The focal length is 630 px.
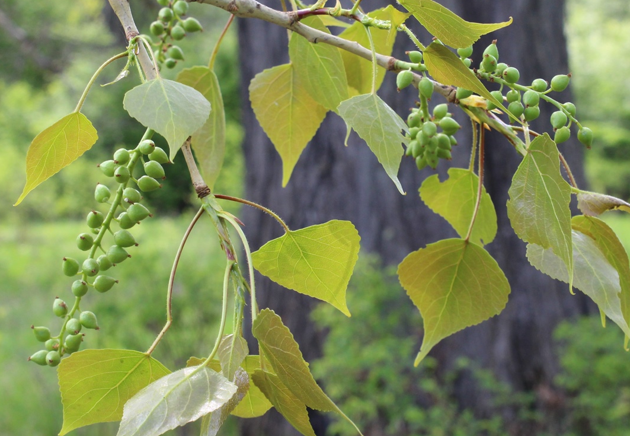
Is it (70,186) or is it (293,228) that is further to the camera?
(70,186)

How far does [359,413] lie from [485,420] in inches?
15.3

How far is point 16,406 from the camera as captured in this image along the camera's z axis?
237 centimetres

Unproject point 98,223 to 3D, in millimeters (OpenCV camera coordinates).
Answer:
(-107, 3, 307)

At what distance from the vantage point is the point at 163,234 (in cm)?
464

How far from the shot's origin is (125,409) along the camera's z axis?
232mm

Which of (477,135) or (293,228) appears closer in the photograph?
(477,135)

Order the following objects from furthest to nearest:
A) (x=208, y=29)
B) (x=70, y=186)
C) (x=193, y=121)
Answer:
(x=208, y=29)
(x=70, y=186)
(x=193, y=121)

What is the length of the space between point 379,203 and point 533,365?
2.18 feet

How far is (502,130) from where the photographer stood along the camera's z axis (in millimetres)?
291

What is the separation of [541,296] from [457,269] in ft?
5.47

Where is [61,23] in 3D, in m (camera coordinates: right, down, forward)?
(-3.50, -2.68, 8.49)

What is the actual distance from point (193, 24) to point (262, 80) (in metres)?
0.06

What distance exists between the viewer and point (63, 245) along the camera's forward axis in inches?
212

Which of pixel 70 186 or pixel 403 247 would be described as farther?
pixel 70 186

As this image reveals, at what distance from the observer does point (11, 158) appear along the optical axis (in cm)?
653

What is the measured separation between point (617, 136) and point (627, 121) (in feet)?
3.51

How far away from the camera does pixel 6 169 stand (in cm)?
637

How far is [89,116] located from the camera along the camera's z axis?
6388 millimetres

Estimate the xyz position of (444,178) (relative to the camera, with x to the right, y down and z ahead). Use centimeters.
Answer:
(31, -10, 152)

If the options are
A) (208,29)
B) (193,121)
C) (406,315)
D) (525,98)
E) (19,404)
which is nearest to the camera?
(193,121)

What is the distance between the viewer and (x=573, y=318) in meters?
1.92

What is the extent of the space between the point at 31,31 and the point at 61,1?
4.31ft
